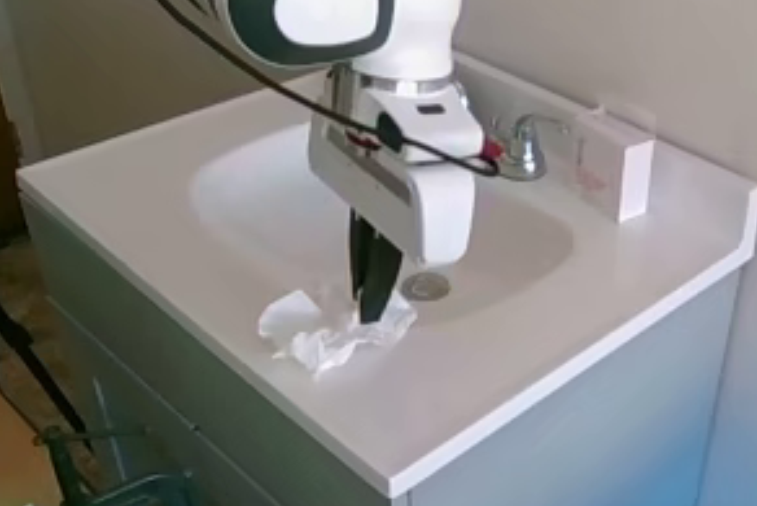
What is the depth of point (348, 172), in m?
0.804
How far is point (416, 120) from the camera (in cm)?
70.9
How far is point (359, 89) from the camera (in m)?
0.724
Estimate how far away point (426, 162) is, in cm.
71.6
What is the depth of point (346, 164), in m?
0.806
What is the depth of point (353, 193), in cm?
80.1
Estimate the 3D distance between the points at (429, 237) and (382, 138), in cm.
7.7
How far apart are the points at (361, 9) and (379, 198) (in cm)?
15.6
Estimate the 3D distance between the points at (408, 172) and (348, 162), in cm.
10.8
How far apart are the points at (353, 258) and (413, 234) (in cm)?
11.8
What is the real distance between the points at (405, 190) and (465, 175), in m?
0.047
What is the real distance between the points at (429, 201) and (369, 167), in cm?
9.3
